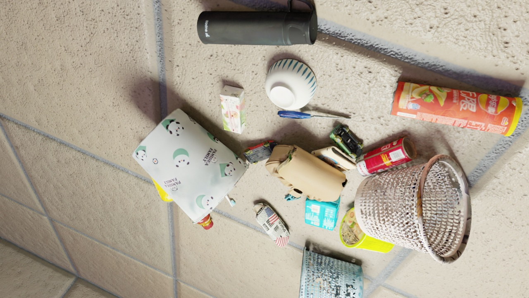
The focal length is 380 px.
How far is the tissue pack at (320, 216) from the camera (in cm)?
109.7
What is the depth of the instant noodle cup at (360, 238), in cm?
103.0
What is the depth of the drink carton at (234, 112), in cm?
96.7
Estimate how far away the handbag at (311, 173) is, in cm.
96.4
